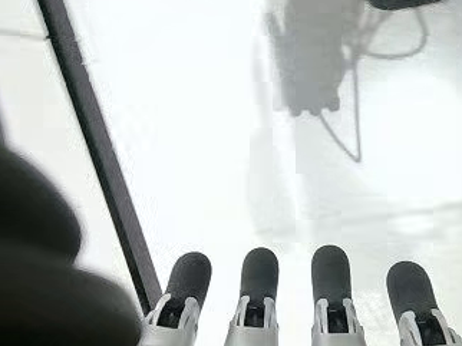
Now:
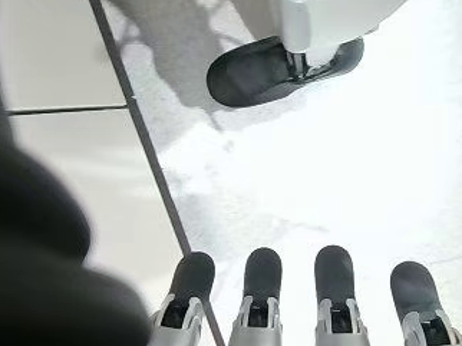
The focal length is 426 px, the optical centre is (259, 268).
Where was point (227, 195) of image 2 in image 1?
[159, 142]
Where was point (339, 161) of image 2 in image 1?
[260, 109]
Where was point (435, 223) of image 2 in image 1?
[355, 176]
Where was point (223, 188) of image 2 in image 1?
[155, 134]
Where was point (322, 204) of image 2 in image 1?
[245, 153]
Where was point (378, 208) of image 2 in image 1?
[298, 159]
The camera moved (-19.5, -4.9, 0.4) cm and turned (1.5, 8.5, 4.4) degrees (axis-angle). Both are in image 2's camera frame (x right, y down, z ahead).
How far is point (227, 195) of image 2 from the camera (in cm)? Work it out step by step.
In image 1: (159, 142)
Lens distortion: small
Corrected for the turn = (159, 142) rotated by (-1.5, -8.5, -4.4) degrees = (81, 159)
Parallax in x = 81 - 227 = -146 px
Pixels from centre = 81 - 259 = -178 px
Depth = (focal length * move right - pixels from centre * move ahead) / parallax = (426 * (-19.5) - (-178) * 0.4) / (-146) = (-8307 - (-71.2)) / (-146) = -8235.8 / (-146) = 56.4 cm
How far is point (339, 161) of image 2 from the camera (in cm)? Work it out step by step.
In image 1: (260, 109)
Lens distortion: small
Corrected for the turn = (260, 109) rotated by (-1.5, -8.5, -4.4) degrees = (185, 122)
Parallax in x = 185 - 339 = -154 px
Pixels from centre = 185 - 259 = -74 px
Depth = (focal length * move right - pixels from centre * move ahead) / parallax = (426 * (-19.5) - (-74) * 0.4) / (-154) = (-8307 - (-29.6)) / (-154) = -8277.4 / (-154) = 53.7 cm
